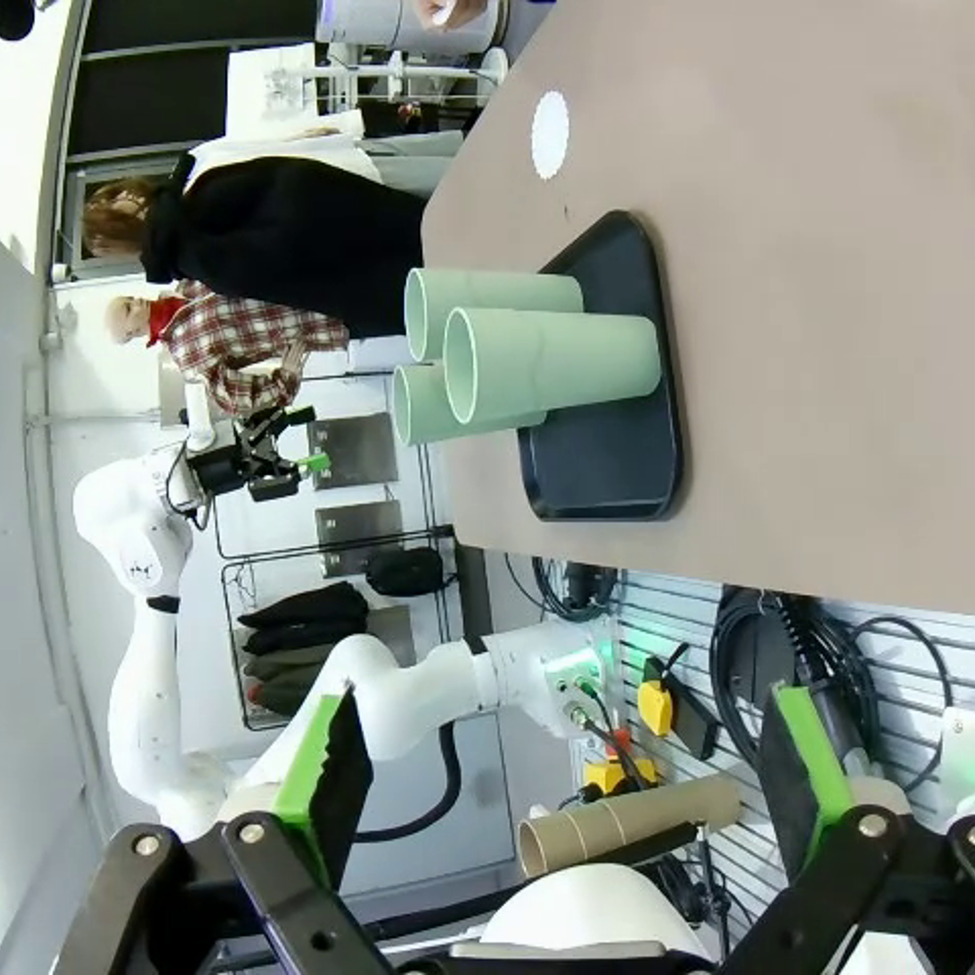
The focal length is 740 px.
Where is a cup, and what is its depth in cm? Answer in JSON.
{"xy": [514, 364], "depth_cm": 51.3}
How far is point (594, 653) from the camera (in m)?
1.055
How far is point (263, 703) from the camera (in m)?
4.101
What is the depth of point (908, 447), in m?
0.357
